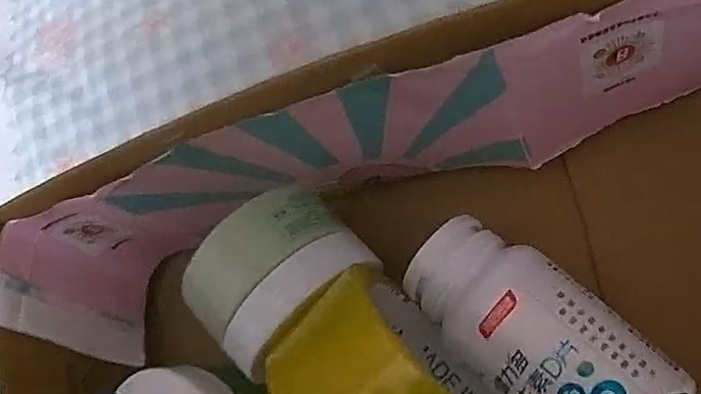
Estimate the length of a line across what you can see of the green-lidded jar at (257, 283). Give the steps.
True size ≈ 6.3 cm
Edges: (206, 329), (333, 216)
Size in the image = √((333 − 206)² + (329 − 216)²) = 170 px
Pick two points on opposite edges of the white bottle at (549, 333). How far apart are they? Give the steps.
True size ≈ 4.3 cm
Edges: (502, 390), (587, 290)
Size in the image = √((587 − 502)² + (390 − 290)²) = 131 px
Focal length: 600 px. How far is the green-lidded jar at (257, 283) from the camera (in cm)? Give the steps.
Depth = focal length × true size / size in the image = 600 × 6.3 / 170 = 22.2 cm
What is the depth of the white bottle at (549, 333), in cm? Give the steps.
Depth = focal length × true size / size in the image = 600 × 4.3 / 131 = 19.7 cm
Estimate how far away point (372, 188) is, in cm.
25.2
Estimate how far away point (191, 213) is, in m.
0.237
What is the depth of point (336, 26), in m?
0.279
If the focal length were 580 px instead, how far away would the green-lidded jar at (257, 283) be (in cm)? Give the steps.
Depth = focal length × true size / size in the image = 580 × 6.3 / 170 = 21.5 cm
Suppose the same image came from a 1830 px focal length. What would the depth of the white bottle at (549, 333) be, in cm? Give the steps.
Depth = focal length × true size / size in the image = 1830 × 4.3 / 131 = 60.1 cm
